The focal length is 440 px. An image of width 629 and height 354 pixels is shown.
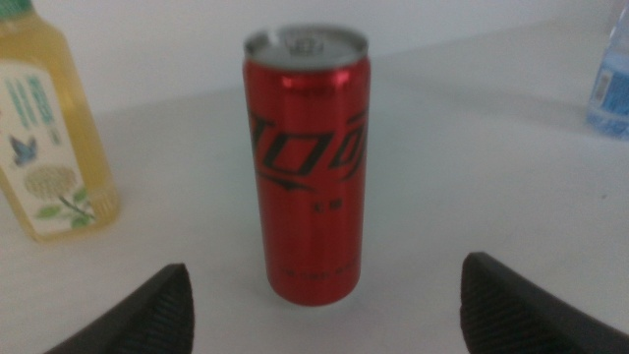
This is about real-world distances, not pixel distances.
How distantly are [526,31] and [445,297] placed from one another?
1.928 ft

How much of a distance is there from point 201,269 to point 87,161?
10.0cm

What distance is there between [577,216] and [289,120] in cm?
24.4

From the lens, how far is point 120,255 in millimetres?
298

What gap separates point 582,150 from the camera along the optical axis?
39.3 cm

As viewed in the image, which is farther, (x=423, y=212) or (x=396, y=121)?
(x=396, y=121)

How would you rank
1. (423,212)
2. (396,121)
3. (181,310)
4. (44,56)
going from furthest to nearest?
1. (396,121)
2. (423,212)
3. (44,56)
4. (181,310)

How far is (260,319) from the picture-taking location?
0.820 feet

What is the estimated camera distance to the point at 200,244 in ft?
0.994

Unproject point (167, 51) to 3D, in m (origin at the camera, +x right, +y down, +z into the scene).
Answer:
(-0.161, -0.136, 0.474)

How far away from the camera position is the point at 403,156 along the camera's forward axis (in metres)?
0.392

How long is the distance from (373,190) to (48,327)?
0.231m

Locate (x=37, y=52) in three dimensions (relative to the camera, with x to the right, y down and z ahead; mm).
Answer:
(-149, -67, 236)

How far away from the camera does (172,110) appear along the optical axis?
1.610 feet

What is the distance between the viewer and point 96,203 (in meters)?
0.302

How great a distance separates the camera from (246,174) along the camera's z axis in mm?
376

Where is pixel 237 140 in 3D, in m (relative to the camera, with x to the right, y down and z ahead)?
(-0.079, -0.038, 0.429)

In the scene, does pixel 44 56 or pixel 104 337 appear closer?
pixel 104 337

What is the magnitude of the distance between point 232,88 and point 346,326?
1.188 ft

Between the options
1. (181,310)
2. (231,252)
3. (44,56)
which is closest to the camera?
(181,310)

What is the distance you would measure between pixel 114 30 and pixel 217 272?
11.63 inches

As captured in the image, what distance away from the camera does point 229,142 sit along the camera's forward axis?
0.425 m

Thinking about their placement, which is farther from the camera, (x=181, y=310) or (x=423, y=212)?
(x=423, y=212)
